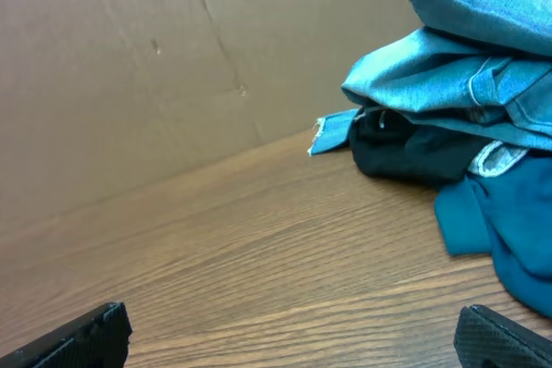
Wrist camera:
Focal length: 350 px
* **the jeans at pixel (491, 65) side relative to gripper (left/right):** right
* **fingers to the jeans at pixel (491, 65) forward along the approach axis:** 23.6 centimetres
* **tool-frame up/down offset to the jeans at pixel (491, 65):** up 4.8 centimetres
